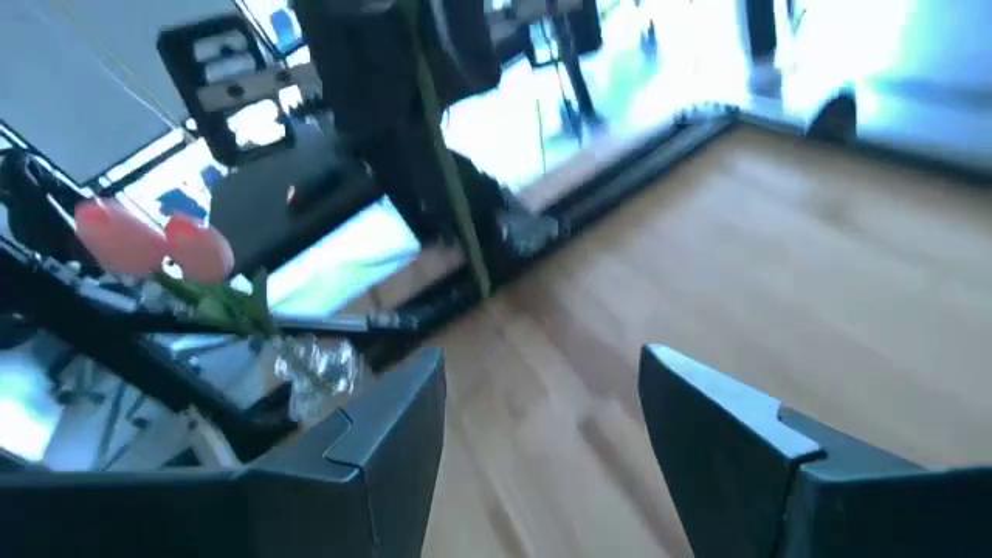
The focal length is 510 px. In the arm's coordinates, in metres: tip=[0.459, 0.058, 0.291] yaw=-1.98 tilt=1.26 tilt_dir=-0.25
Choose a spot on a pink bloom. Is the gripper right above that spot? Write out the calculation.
Pink bloom: at (121, 241)
Spot straight below the gripper: below the picture
Offset right in the picture ~ -0.224 m
Offset up in the picture ~ 0.143 m
Picture right, in the arm's axes = (cos(yaw), sin(yaw)) = (cos(-1.98), sin(-1.98)) = (-0.398, -0.917)
Picture up, in the arm's axes = (-sin(yaw), cos(yaw)) = (0.917, -0.398)
Move = offset right * picture right + offset up * picture up = -0.224 * (-0.398, -0.917) + 0.143 * (0.917, -0.398) = (0.220, 0.148) m
New position = tip + move = (0.459, 0.058) + (0.220, 0.148) = (0.679, 0.206) m
Length of the move = sqrt(0.220**2 + 0.148**2) = 0.265 m
Lined up (within 0.02 m)? 0.265 >= 0.02, so no
